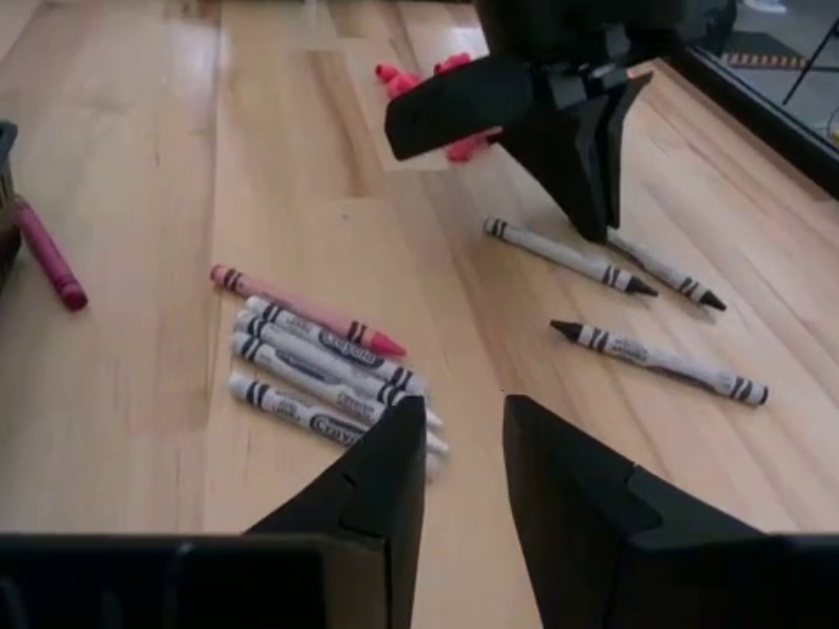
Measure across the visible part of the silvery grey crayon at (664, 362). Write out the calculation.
Real span ≈ 9.1 cm
Opposite edges: (551, 322), (765, 398)
Span in pixels = sqrt((765 - 551)^2 + (398 - 322)^2) = 227 px
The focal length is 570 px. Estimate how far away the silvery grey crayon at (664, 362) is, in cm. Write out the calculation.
Depth = focal length * real span / span in pixels = 570 * 9.1 / 227 = 22.9 cm
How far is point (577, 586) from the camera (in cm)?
7.3
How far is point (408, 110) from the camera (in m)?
0.240
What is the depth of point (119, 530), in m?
0.167
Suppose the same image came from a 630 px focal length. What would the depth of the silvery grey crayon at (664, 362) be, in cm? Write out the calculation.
Depth = focal length * real span / span in pixels = 630 * 9.1 / 227 = 25.3 cm
